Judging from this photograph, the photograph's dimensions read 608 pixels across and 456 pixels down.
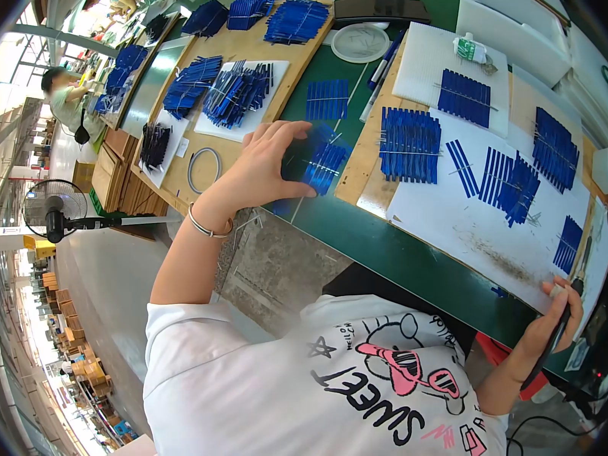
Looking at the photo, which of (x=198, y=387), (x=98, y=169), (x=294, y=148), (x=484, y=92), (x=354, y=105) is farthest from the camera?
(x=98, y=169)

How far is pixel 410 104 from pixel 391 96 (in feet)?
0.090

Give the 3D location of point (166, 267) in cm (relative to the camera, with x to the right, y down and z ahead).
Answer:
(-17.9, 5.0, 26.4)

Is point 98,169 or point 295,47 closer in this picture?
point 295,47

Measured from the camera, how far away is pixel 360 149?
27.0 centimetres

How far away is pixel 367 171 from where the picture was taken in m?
0.267

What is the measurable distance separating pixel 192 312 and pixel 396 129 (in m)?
0.334

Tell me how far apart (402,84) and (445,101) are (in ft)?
0.194

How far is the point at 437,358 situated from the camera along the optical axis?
24.6cm

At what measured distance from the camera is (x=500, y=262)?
0.205 m

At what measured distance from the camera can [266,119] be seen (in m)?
0.327

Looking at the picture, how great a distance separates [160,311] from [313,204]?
0.254 meters

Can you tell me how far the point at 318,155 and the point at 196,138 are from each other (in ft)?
0.869

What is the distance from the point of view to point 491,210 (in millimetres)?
209

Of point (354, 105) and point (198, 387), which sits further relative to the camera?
point (354, 105)

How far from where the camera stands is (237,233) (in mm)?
1303

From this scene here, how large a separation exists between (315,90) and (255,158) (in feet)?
0.525

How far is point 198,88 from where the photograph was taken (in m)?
0.373

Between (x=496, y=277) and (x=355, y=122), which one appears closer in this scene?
(x=496, y=277)

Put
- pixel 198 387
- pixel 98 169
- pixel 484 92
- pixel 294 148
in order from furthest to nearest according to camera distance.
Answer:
pixel 98 169
pixel 294 148
pixel 484 92
pixel 198 387

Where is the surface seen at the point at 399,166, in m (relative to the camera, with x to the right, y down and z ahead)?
(0.110, -0.071, 0.248)

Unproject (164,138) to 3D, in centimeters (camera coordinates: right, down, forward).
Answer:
(-30.1, -19.6, 41.6)

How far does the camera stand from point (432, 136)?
0.755ft
